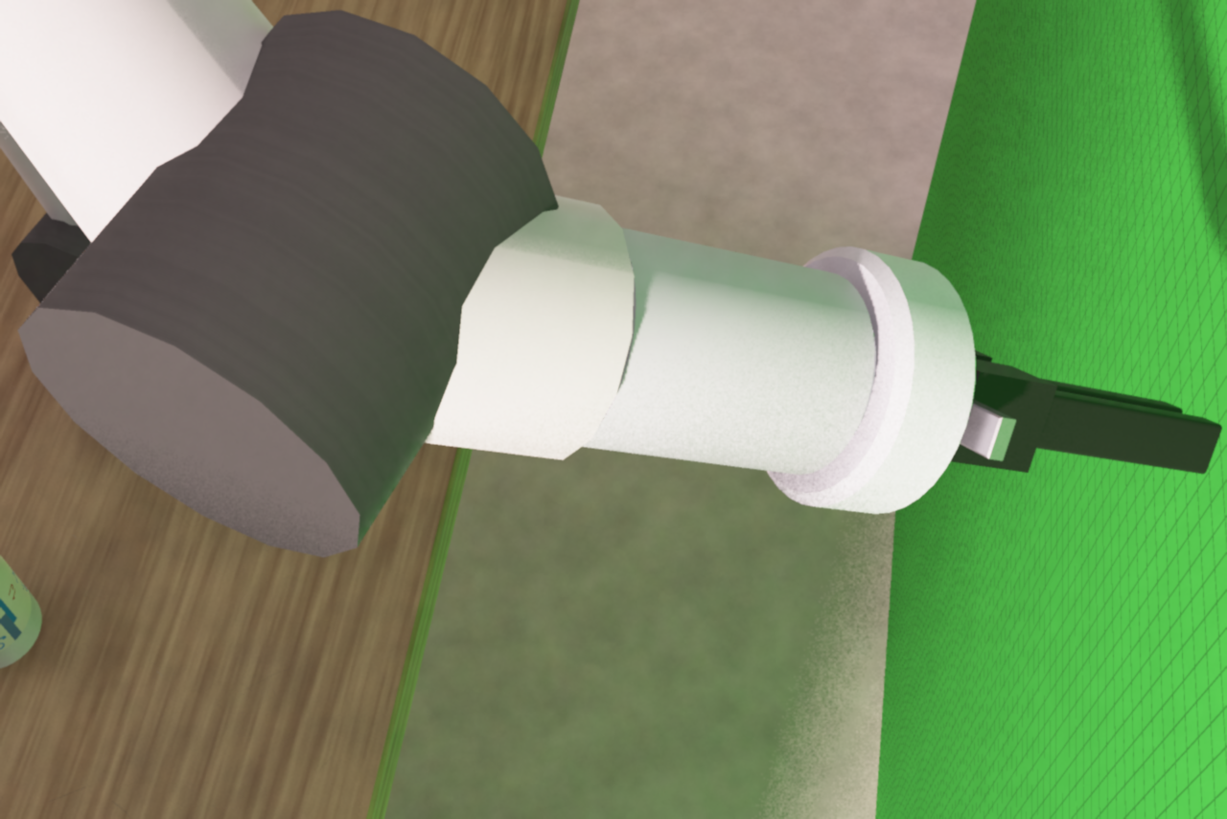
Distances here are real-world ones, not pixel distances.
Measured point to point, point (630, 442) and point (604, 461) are 57.1 in apart.
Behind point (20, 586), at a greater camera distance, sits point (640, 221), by 52.2 in.
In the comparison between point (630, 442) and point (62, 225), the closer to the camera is point (630, 442).
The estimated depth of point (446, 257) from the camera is 12.9 in.
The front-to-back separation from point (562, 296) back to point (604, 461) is 58.4 in.
